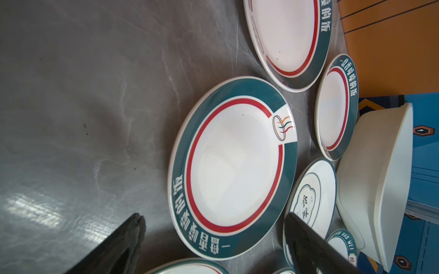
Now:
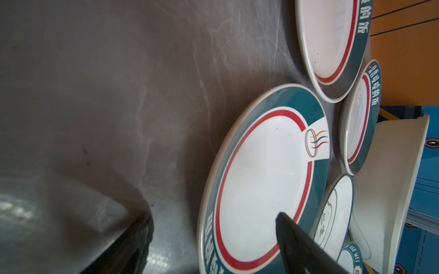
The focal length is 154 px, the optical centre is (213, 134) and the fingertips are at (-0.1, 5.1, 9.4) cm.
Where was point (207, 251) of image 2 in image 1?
[177, 204]
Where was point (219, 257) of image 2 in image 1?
[192, 214]
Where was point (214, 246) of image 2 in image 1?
[186, 203]
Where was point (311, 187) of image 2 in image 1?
[283, 168]
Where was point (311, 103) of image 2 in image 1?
[270, 92]
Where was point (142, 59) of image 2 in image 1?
[122, 62]
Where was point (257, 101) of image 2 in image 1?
[213, 89]
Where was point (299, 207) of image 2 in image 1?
[273, 186]
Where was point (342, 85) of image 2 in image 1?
[308, 77]
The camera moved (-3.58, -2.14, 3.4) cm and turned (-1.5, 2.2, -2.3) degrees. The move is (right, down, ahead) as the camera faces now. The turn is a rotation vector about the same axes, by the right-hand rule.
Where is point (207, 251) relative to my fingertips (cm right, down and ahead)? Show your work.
Same point in image 1: (177, 204)
Lens distortion: small
Without the rotation = (177, 204) rotated by (1.5, -2.2, 2.3) degrees = (168, 198)
Shift in y = 198 - 251 = -53 px
Pixels from centre = 198 - 134 = 64 px
Depth = (focal length * move down - pixels from centre * move ahead) / shift = (154 * (-2.14) - 64 * 3.4) / (-53) = (-329.56 - 217.6) / (-53) = -547.16 / (-53) = 10.3 cm
Right of the camera ~ -0.4 cm
Down from the camera ~ 7.4 cm
Offset = (right, down, depth) - fingertips = (-0.4, 7.4, 10.3) - (-0.1, 5.1, 9.4) = (-0.3, 2.3, 0.9) cm
Would the fingertips close on that exact spot? no
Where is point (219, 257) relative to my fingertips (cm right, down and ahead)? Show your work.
Same point in image 1: (192, 214)
Lens distortion: small
Without the rotation = (192, 214) rotated by (1.5, -2.2, 2.3) degrees = (183, 208)
Shift in y = 208 - 257 = -49 px
Pixels from centre = 208 - 134 = 74 px
Depth = (focal length * move down - pixels from centre * move ahead) / shift = (154 * (-2.14) - 74 * 3.4) / (-49) = (-329.56 - 251.6) / (-49) = -581.16 / (-49) = 11.9 cm
Right of the camera ~ 0.5 cm
Down from the camera ~ 9.0 cm
Offset = (right, down, depth) - fingertips = (0.5, 9.0, 11.9) - (-0.1, 5.1, 9.4) = (0.6, 3.9, 2.5) cm
Would the fingertips close on that exact spot? no
